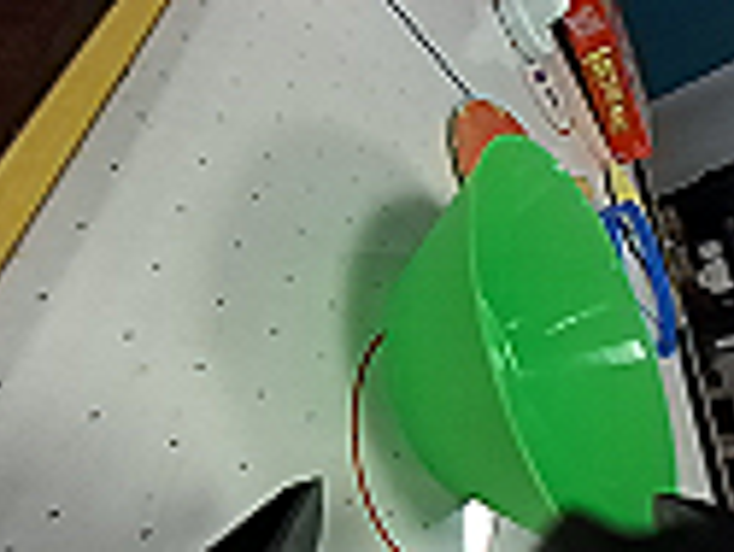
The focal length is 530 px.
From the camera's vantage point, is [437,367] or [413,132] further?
[413,132]

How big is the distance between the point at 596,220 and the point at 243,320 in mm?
218

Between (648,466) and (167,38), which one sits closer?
(167,38)

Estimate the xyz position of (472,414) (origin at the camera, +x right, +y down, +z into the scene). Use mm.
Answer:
(37, 48, 182)

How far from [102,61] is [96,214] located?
47mm

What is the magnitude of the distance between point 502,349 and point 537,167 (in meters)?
0.114

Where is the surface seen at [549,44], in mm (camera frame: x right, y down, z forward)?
(212, -270, 609)

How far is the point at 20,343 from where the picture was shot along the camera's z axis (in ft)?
0.477

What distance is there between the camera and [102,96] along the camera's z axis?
0.549 feet

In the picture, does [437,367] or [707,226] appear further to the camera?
[707,226]

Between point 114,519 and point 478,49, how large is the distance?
471 millimetres

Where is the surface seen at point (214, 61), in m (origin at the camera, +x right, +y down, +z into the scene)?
(-0.064, -0.090, 0.228)

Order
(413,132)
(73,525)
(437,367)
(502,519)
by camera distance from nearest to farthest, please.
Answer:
(73,525)
(437,367)
(502,519)
(413,132)

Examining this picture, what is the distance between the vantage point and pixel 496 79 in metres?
0.500

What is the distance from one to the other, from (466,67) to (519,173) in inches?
8.39

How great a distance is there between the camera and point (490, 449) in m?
0.181

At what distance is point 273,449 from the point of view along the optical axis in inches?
7.48

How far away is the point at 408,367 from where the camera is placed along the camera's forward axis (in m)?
0.214

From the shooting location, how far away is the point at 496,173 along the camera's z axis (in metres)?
0.261

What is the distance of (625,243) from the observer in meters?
0.674

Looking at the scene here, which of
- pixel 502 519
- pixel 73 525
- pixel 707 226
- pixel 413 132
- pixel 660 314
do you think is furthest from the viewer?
pixel 707 226

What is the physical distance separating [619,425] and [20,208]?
0.296m

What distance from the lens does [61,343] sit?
15.2cm
